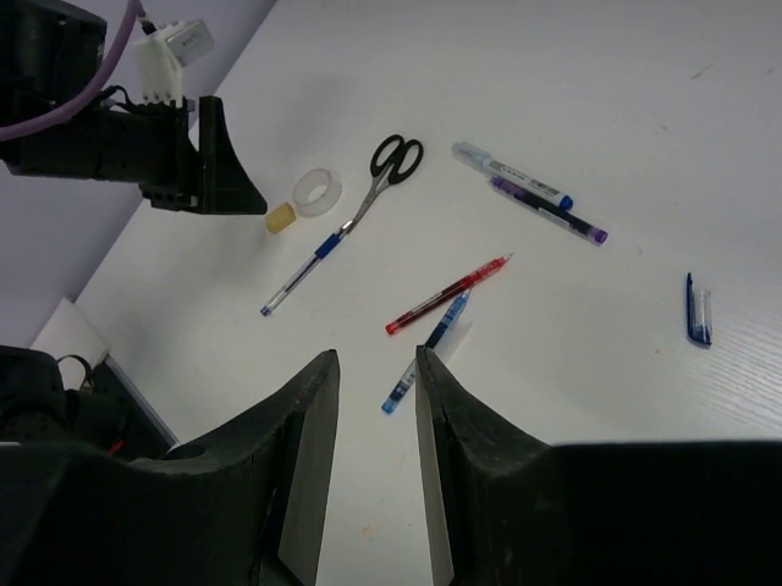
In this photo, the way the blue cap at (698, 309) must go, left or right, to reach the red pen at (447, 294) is left.
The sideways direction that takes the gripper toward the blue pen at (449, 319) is right.
